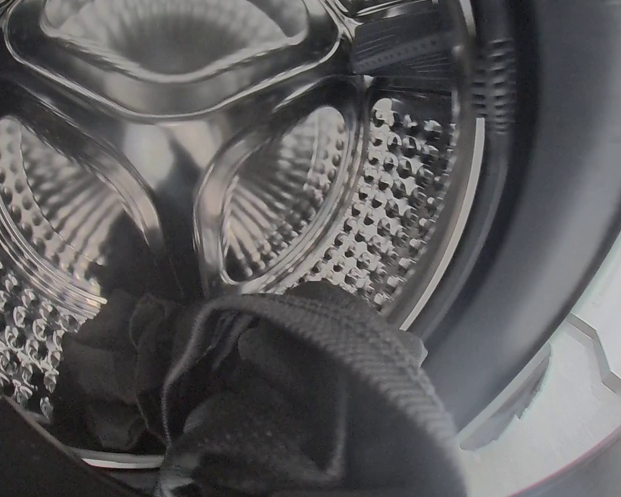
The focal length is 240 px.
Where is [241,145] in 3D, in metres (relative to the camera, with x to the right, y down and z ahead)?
(-0.076, -0.108, 0.237)

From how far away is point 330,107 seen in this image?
0.894ft

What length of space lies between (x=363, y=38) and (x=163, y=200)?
0.274m

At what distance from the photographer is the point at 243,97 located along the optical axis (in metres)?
0.214

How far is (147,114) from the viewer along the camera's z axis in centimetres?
17.8

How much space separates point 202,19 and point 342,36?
0.167 meters

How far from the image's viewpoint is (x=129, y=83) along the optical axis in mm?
158

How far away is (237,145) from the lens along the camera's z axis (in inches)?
9.23

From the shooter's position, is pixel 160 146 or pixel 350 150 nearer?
pixel 160 146

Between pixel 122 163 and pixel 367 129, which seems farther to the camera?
pixel 367 129

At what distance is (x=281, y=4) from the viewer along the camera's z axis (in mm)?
183

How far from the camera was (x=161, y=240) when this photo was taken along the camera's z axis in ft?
0.794

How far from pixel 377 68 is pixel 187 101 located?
0.200 meters

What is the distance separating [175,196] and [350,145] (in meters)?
0.231

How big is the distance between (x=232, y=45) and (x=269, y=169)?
0.149 m

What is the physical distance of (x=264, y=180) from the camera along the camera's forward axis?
0.952ft

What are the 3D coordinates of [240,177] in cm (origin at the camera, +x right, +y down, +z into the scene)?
(-8.1, -7.8, 26.0)

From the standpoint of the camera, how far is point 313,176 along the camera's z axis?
327mm

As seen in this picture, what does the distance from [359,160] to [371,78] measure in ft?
0.378

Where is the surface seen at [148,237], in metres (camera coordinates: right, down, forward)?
(-0.176, -0.006, 0.236)

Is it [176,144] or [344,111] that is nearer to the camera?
[176,144]
